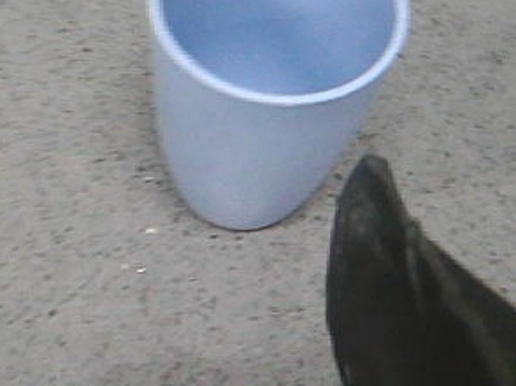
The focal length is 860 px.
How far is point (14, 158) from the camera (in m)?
0.348
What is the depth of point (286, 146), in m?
0.261
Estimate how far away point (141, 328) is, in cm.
30.6
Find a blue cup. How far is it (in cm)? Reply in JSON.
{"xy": [278, 13], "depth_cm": 31.4}
